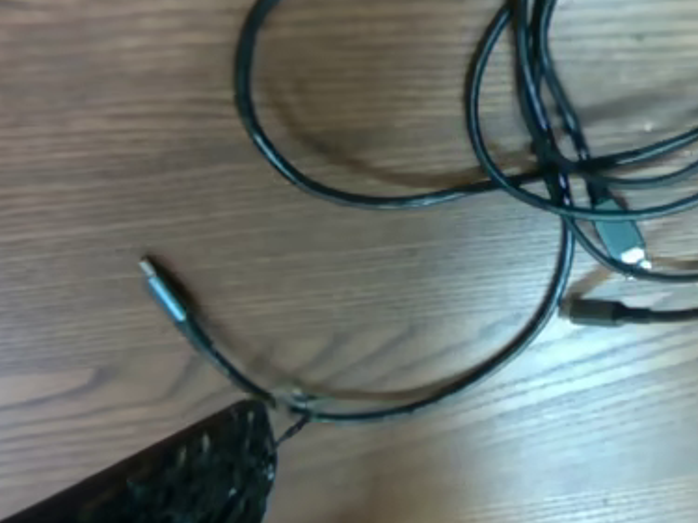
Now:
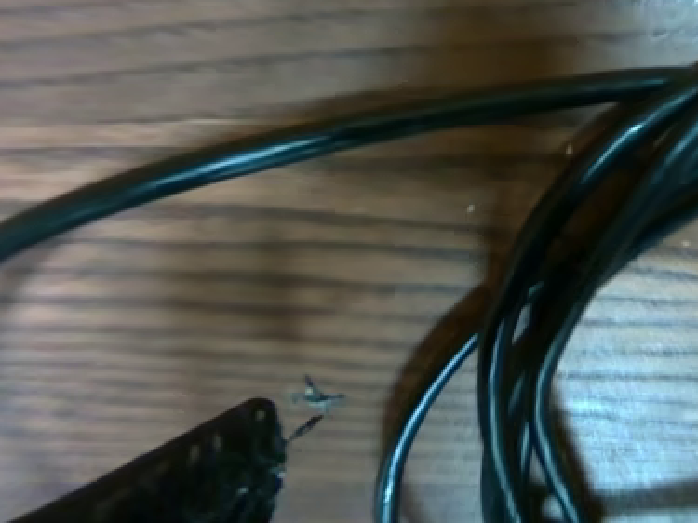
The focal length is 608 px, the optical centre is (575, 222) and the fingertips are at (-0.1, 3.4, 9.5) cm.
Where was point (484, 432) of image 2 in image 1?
[519, 68]
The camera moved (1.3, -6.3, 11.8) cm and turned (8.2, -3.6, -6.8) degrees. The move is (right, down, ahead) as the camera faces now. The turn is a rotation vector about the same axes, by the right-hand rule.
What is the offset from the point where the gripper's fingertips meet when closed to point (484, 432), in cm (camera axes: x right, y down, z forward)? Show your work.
Match in image 1: (519, 68)
Lens distortion: small
Without the rotation = (519, 68) rotated by (-8.2, 3.6, 6.8) degrees = (571, 155)
Disparity in y = 155 - 432 = -277 px
Pixels from centre = 155 - 222 = -67 px
Depth = (focal length * move down - pixels from centre * move ahead) / disparity = (608 * (-6.3) - (-67) * 11.8) / (-277) = (-3830.4 - (-790.6)) / (-277) = -3039.8 / (-277) = 11.0 cm
Right of the camera = (x - centre x) * depth / focal length = (484 - 575) * 11.0 / 608 = -1.6 cm
Down from the camera = (y - centre y) * depth / focal length = (432 - 222) * 11.0 / 608 = 3.8 cm
Offset = (right, down, depth) - fingertips = (-1.6, 3.8, 11.0) - (-0.1, 3.4, 9.5) = (-1.5, 0.4, 1.5) cm
Between the fingers? maybe
